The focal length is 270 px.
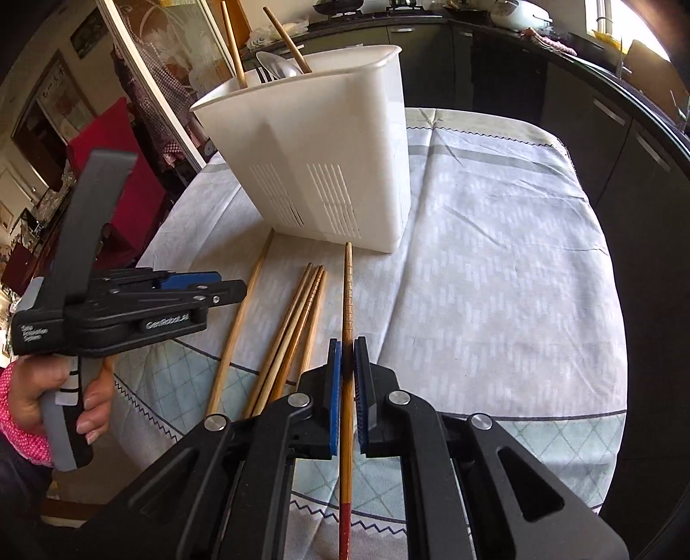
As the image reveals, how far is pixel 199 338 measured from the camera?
22.7cm

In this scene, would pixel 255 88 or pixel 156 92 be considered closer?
pixel 255 88

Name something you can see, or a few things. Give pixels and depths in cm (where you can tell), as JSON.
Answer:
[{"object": "red-tipped chopstick", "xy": [347, 284]}, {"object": "worktop", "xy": [495, 267], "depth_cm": 19.5}]

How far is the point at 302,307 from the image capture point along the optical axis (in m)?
0.213

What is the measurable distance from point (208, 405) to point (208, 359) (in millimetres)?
43

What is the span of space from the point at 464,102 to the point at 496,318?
1710 millimetres

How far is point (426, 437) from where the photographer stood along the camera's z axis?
60 millimetres

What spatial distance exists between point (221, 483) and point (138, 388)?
0.864 feet

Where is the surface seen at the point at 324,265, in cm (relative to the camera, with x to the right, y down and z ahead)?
(-1.6, -1.7, 23.4)

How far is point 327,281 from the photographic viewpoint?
22.5cm

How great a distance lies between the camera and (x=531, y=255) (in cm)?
19.1

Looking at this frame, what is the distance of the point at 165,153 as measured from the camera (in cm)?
97.4

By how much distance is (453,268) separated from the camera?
0.669 feet

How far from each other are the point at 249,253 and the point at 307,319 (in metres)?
0.106

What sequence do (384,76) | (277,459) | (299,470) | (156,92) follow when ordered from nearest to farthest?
(277,459)
(384,76)
(299,470)
(156,92)

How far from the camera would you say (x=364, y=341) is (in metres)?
0.116

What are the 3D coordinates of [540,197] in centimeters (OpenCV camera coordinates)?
(21.2, -9.3, 21.6)

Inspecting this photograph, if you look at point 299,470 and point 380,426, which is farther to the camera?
point 299,470
